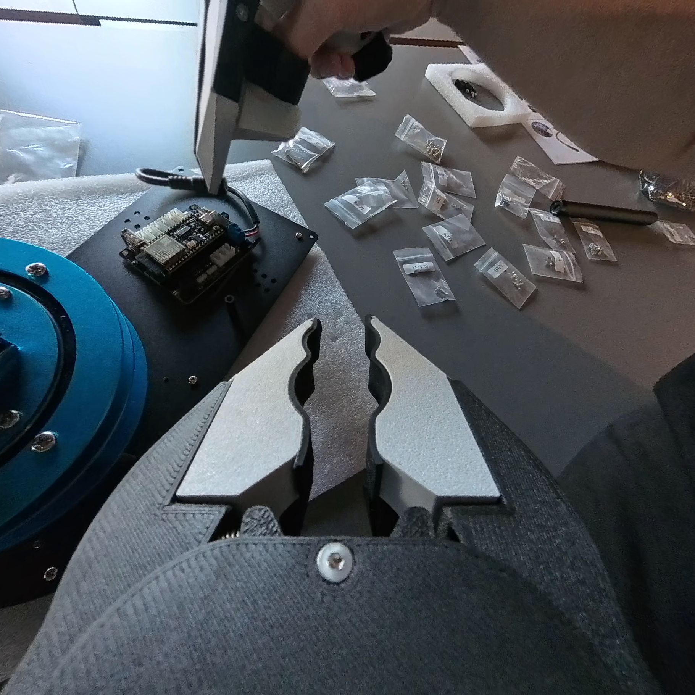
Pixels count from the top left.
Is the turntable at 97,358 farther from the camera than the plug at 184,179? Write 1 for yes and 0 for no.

0

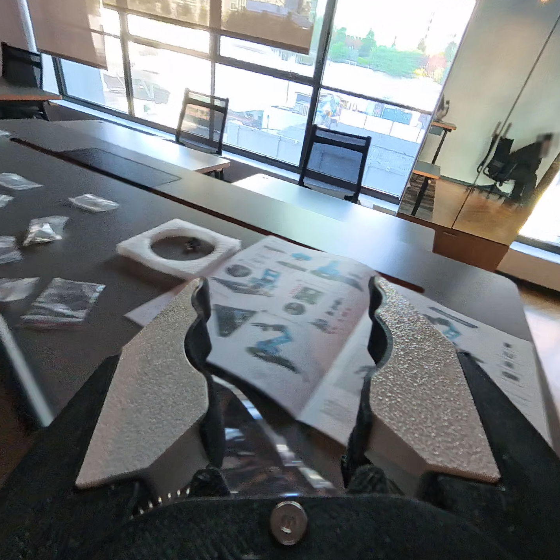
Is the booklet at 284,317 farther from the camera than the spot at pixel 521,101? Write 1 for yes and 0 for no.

0

